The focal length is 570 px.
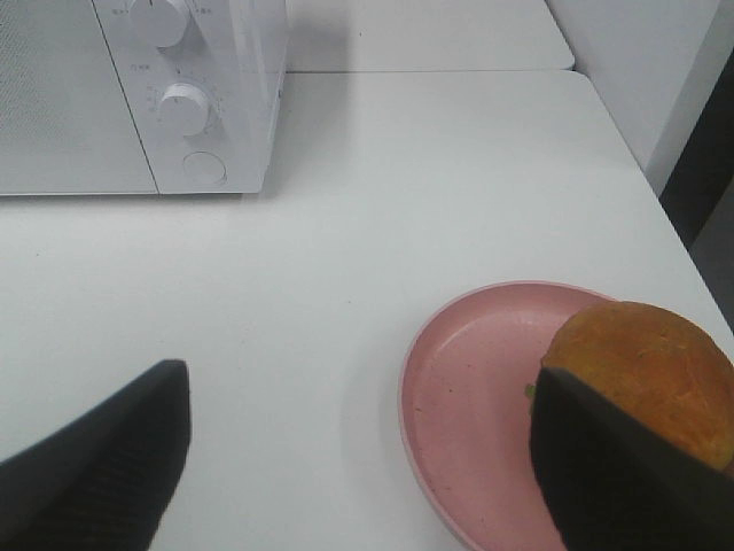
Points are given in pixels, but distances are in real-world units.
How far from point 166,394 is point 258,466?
0.919 feet

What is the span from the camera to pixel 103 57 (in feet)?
1.393

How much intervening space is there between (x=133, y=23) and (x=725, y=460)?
42.6 cm

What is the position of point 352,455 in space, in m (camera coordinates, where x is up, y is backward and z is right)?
(-0.126, -0.363, -0.009)

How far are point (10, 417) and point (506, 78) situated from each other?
0.590 m

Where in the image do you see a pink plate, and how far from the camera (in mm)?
(470,402), 387 mm

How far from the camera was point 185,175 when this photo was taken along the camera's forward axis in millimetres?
502

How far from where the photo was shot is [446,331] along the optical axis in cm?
41.4

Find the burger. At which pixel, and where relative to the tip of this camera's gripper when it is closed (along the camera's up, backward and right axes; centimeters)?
(648, 367), offset (-2.4, -16.3, 13.7)

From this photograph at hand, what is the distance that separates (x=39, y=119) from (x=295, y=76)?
0.998ft

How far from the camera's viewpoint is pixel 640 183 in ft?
1.805

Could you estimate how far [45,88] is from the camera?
0.443m

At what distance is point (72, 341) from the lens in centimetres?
42.6

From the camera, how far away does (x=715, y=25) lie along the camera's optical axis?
1.530 ft

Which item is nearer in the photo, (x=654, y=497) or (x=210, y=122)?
(x=654, y=497)

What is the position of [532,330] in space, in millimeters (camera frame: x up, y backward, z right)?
(-56, -431, 124)

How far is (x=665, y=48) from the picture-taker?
1.731 feet

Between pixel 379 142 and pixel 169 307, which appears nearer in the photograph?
pixel 169 307

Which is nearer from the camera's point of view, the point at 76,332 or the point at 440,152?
the point at 76,332
